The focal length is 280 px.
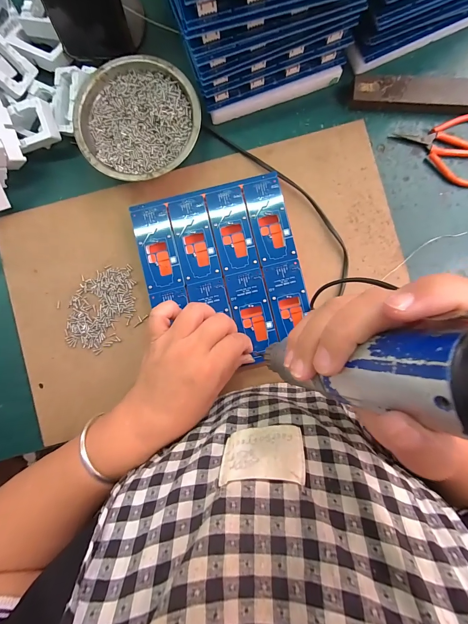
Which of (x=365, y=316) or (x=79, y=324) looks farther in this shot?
(x=79, y=324)

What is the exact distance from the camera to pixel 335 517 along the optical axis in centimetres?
17.5

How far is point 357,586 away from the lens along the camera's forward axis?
5.93 inches

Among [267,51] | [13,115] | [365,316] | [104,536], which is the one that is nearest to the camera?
[365,316]

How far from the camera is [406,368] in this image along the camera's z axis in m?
0.108

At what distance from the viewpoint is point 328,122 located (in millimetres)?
298

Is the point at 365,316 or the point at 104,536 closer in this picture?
the point at 365,316

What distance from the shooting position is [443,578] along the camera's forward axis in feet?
0.483

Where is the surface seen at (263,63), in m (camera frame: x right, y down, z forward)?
(0.030, -0.252, 0.258)

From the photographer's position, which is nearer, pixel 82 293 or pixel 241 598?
pixel 241 598

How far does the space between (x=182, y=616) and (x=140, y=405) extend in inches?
4.93

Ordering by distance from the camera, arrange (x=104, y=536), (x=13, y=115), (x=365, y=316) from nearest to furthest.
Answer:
(x=365, y=316) → (x=104, y=536) → (x=13, y=115)

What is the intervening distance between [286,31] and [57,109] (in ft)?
0.815

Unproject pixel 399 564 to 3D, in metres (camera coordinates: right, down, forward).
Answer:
(0.086, 0.130, 0.152)

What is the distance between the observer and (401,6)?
23.6cm

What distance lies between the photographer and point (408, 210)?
0.297 metres

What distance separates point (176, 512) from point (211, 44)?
1.198 ft

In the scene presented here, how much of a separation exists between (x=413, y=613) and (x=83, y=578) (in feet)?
0.575

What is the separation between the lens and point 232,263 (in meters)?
0.286

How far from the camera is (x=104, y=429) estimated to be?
0.789ft

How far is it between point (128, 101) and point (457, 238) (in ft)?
1.268

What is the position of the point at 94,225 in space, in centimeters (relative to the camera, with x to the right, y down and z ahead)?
(-15.8, -10.1, 30.9)

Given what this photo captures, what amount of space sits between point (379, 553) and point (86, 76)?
1.488 ft
